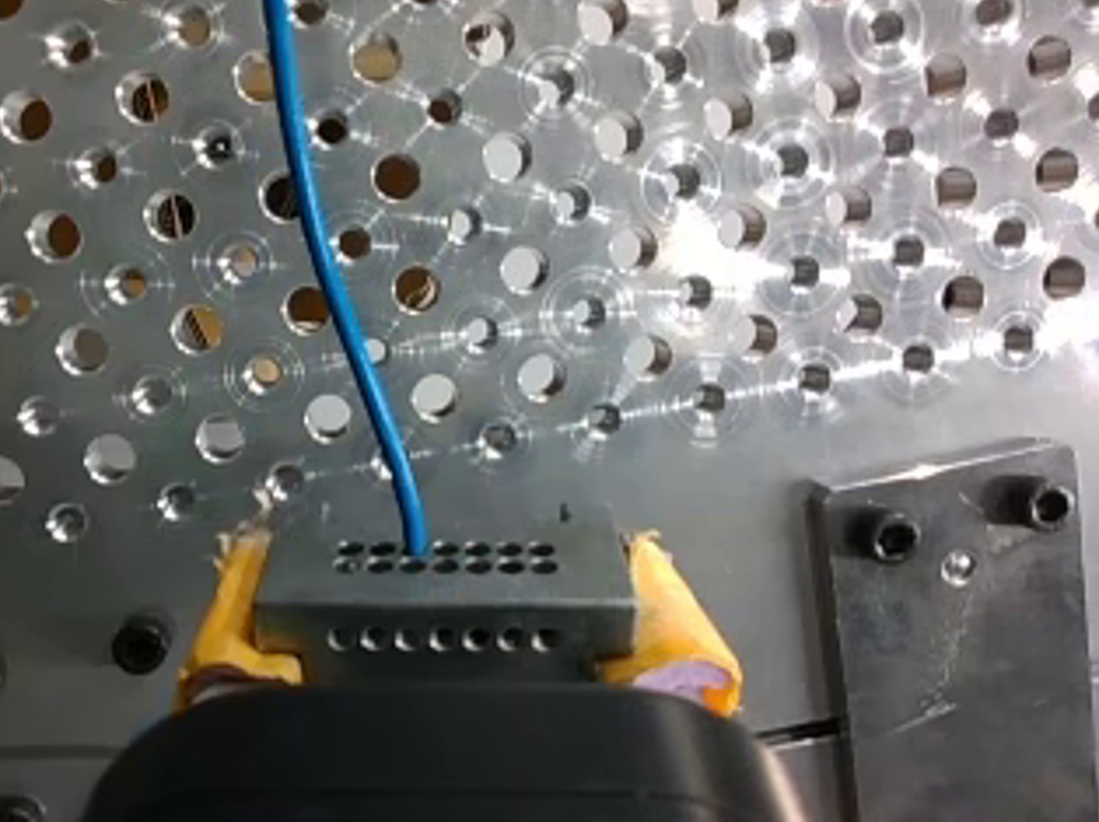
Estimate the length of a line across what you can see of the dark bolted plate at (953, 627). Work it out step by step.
Real size ~ 5.1 cm
Edge pixels: (830, 644), (1085, 627)
Size in the image = sqrt((1085 - 830)**2 + (644 - 627)**2) = 256 px
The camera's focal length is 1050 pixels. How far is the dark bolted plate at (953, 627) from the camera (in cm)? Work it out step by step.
Distance from the camera = focal length * real size / size in the image = 1050 * 5.1 / 256 = 20.9 cm
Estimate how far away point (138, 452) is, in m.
0.191
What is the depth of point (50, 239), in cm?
18.4
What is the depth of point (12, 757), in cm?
19.9
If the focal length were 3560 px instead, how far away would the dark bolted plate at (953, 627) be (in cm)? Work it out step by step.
Distance from the camera = focal length * real size / size in the image = 3560 * 5.1 / 256 = 70.9 cm
